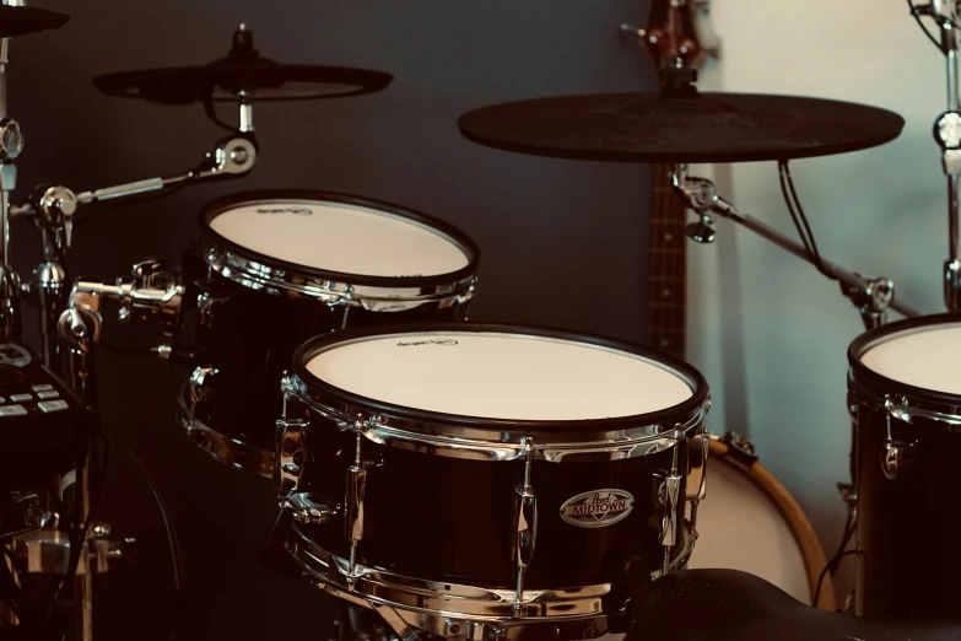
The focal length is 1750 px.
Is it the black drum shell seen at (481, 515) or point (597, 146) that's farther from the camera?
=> point (597, 146)
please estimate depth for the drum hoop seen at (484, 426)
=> Close to 1.43 metres.
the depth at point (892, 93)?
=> That's 2.17 metres.
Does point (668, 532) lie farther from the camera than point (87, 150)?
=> No.
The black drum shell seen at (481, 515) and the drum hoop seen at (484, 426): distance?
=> About 0.08 metres, straight-line.
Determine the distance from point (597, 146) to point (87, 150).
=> I get 0.66 metres.
